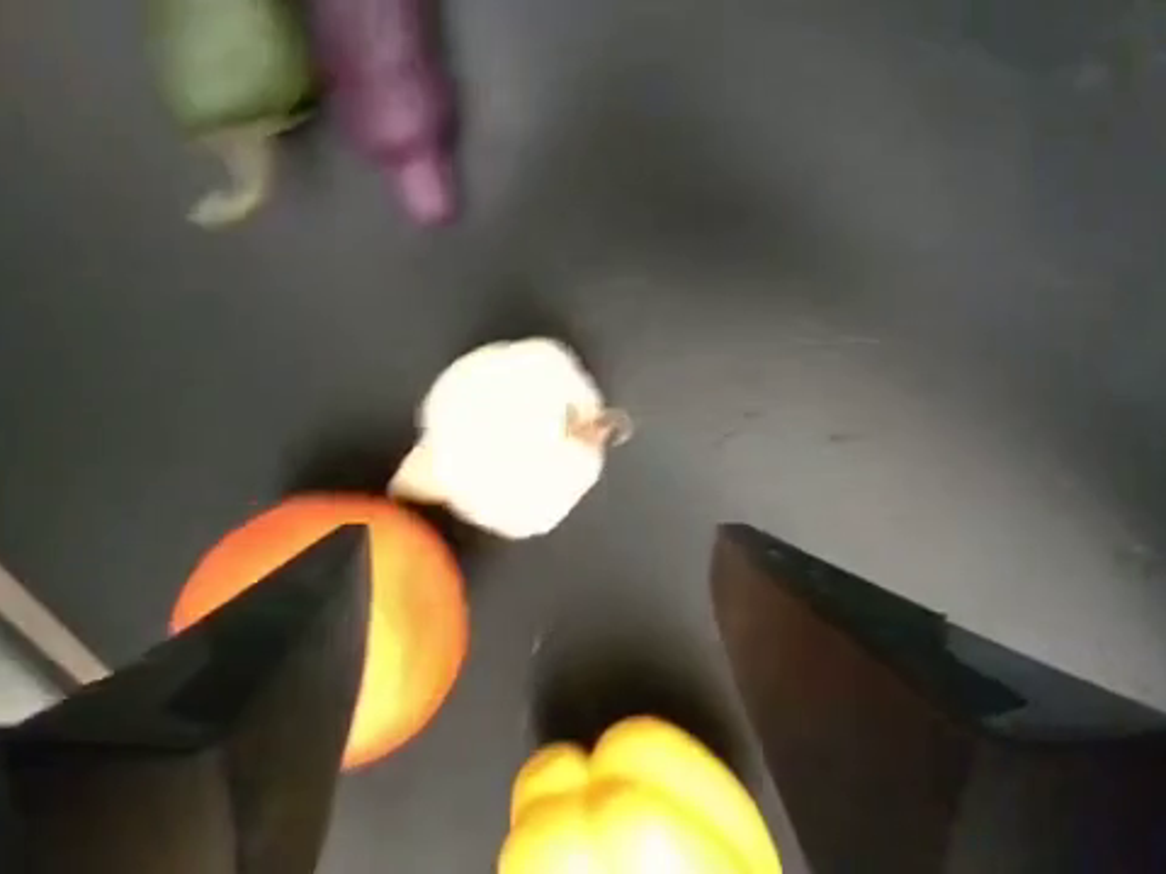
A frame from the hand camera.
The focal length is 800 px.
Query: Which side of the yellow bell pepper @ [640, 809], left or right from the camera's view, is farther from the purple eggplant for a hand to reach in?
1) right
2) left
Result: 1) right
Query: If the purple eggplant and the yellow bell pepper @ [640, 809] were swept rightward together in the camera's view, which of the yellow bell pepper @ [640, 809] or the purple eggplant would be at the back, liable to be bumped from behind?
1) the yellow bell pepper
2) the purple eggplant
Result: 2) the purple eggplant
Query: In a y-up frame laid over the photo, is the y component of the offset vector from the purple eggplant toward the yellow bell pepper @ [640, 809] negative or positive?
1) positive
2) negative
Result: 2) negative
